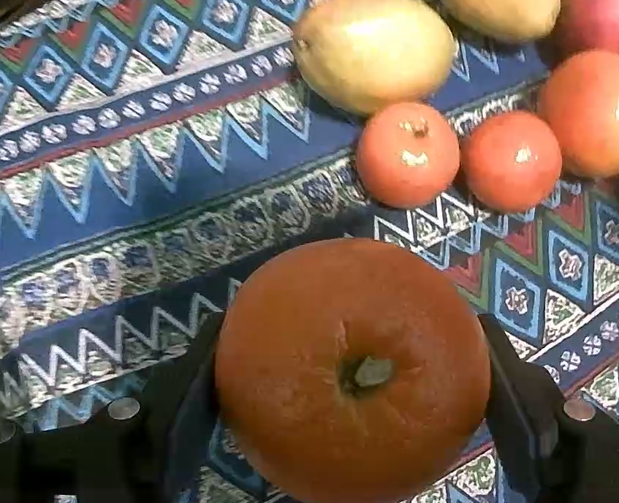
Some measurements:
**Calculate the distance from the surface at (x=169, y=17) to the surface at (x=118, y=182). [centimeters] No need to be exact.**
I get 10 centimeters.

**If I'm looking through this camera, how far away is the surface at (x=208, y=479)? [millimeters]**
Its depth is about 165 millimeters.

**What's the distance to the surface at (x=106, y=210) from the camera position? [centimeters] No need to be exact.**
I'd estimate 19 centimeters.

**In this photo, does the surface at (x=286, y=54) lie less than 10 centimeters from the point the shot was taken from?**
Nope.

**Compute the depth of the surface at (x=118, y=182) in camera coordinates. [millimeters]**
I'd say 198 millimeters.

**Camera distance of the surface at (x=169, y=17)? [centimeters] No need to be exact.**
The depth is 22 centimeters.

